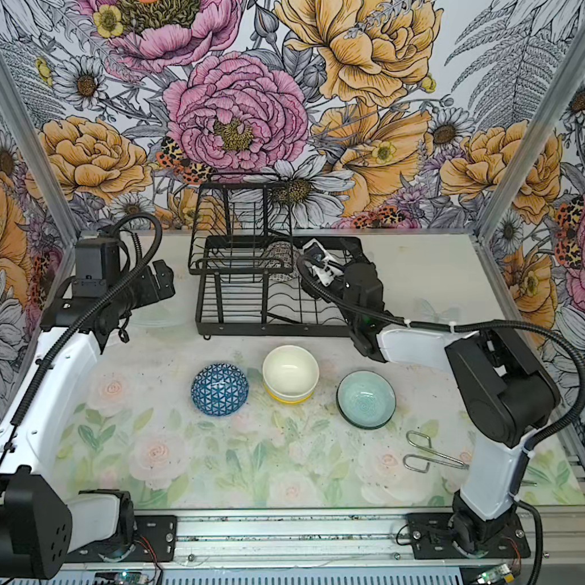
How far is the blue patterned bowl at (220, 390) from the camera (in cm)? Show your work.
Edges: (194, 377), (245, 402)
Actual size ≈ 11.8 cm
Size in pixels = sqrt((245 - 194)^2 + (402 - 377)^2) = 57 px
Focal length ≈ 430 px
Depth = focal length * actual size / size in pixels = 430 * 11.8 / 57 = 89.0 cm
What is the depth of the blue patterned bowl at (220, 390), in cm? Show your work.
Edges: (208, 414), (232, 365)
Actual size ≈ 11.2 cm
Size in pixels = sqrt((232 - 208)^2 + (414 - 365)^2) = 55 px
Depth = focal length * actual size / size in pixels = 430 * 11.2 / 55 = 87.6 cm
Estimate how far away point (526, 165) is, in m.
1.074
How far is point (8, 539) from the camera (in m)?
0.413
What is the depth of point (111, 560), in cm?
72.1
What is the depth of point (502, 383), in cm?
51.5
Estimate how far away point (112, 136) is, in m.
1.046
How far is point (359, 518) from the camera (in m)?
0.792
